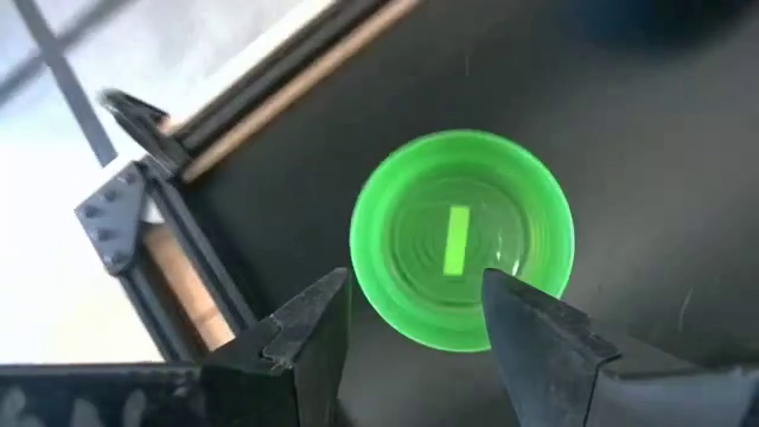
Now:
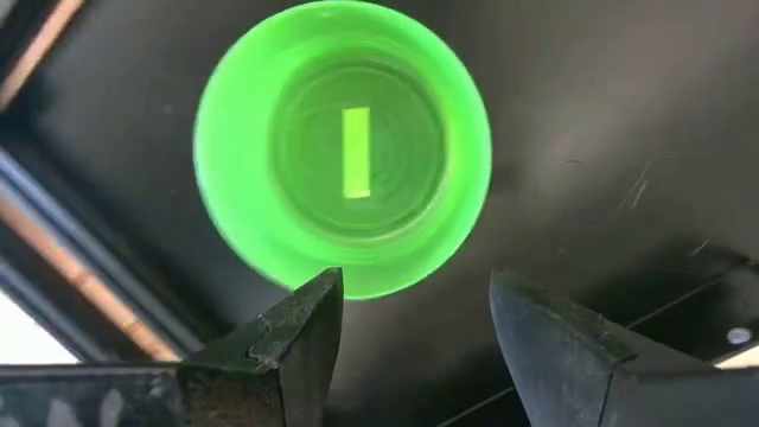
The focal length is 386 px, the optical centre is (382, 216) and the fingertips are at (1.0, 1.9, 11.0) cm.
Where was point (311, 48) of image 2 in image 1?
[440, 159]
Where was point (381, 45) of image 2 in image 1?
[494, 165]
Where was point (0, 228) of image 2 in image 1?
[156, 266]
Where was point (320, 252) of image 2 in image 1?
[417, 312]
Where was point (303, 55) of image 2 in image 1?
[430, 163]
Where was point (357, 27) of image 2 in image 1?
[482, 152]
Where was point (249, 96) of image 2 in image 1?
[386, 188]
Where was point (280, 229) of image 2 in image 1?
[388, 287]
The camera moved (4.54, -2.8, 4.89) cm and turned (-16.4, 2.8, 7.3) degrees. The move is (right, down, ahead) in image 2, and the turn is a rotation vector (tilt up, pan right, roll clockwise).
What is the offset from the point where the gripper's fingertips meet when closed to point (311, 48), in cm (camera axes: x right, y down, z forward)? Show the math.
In image 1: (440, 159)
Lens distortion: small
With the camera's turn undone = (440, 159) rotated by (16.4, -2.8, -7.3) degrees = (409, 32)
Disparity in x = 409 - 311 = 98 px
Pixels from centre = 409 - 382 = 27 px
Depth = (focal length · move right - pixels from centre · move ahead) / disparity = (386 · 4.54 - 27 · 4.89) / 98 = (1752.44 - 132.03) / 98 = 1620.41 / 98 = 16.5 cm
Right of the camera = (x - centre x) · depth / focal length = (311 - 382) · 16.5 / 386 = -3.0 cm
Down from the camera = (y - centre y) · depth / focal length = (48 - 216) · 16.5 / 386 = -7.2 cm
Offset = (right, down, depth) - fingertips = (-3.0, -7.2, 16.5) - (1.0, 1.9, 11.0) = (-4.0, -9.1, 5.5) cm
Between the fingers? no
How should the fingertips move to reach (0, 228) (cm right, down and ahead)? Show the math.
In image 1: (156, 266)
Lens distortion: small
With the camera's turn undone = (156, 266) rotated by (16.4, -2.8, -7.3) degrees = (133, 185)
Disparity in x = 133 - 0 = 133 px
Pixels from centre = 133 - 382 = -249 px
Depth = (focal length · move right - pixels from centre · move ahead) / disparity = (386 · 4.54 - (-249) · 4.89) / 133 = (1752.44 - (-1217.61)) / 133 = 2970.05 / 133 = 22.3 cm
Right of the camera ≈ -22.4 cm
Down from the camera ≈ 0.7 cm
Offset = (right, down, depth) - fingertips = (-22.4, 0.7, 22.3) - (1.0, 1.9, 11.0) = (-23.4, -1.2, 11.3) cm
Between the fingers? no
